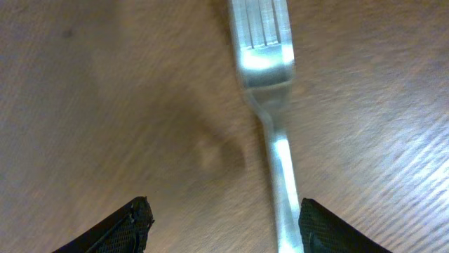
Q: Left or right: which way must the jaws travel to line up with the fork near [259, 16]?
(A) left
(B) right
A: B
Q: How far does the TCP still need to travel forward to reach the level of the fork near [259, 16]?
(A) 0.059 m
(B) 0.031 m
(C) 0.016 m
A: A
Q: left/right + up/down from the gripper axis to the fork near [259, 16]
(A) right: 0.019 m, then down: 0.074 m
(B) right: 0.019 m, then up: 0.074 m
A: B
